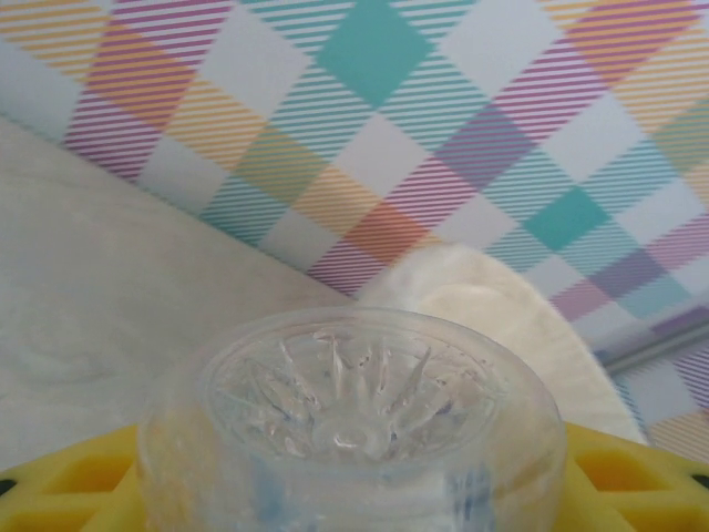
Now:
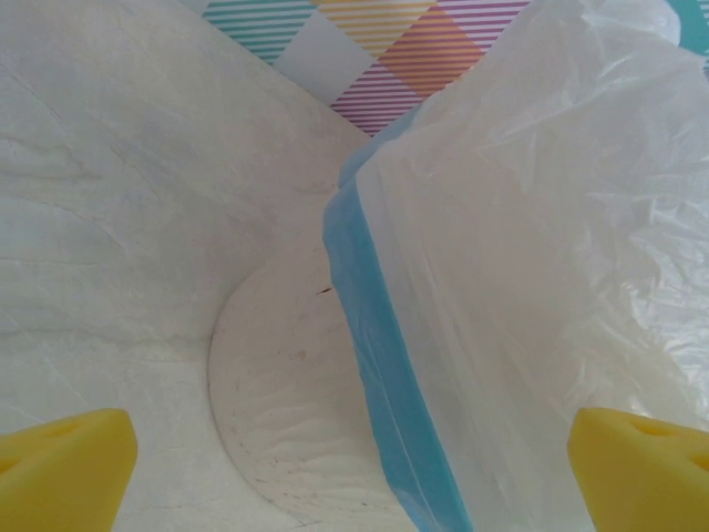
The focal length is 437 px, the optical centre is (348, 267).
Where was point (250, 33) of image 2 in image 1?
[238, 225]
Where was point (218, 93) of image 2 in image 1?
[210, 281]
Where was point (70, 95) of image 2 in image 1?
[93, 308]
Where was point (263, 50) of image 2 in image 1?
[248, 235]
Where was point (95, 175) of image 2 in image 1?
[109, 373]
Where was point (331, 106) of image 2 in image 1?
[307, 272]
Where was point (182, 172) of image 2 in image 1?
[178, 357]
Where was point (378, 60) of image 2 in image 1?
[342, 238]
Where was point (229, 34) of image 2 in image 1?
[221, 227]
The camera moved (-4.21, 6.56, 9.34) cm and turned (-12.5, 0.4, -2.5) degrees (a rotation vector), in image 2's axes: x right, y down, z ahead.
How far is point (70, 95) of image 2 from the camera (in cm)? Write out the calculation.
In image 1: (93, 308)
Lens distortion: small
Corrected for the turn = (93, 308) rotated by (12.5, -0.4, 2.5) degrees = (88, 201)
Parallax in y = 201 - 95 = 106 px
Pixels from centre = 201 - 267 = -66 px
Depth = (focal length × move down - pixels from centre × move ahead) / parallax = (437 × 6.56 - (-66) × 9.34) / 106 = (2866.72 - (-616.44)) / 106 = 3483.16 / 106 = 32.9 cm
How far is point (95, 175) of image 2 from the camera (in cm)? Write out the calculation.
In image 1: (109, 373)
Lens distortion: small
Corrected for the turn = (109, 373) rotated by (12.5, -0.4, 2.5) degrees = (109, 266)
Parallax in y = 266 - 175 = 91 px
Pixels from centre = 266 - 267 = -1 px
Depth = (focal length × move down - pixels from centre × move ahead) / parallax = (437 × 6.56 - (-1) × 9.34) / 91 = (2866.72 - (-9.34)) / 91 = 2876.06 / 91 = 31.6 cm
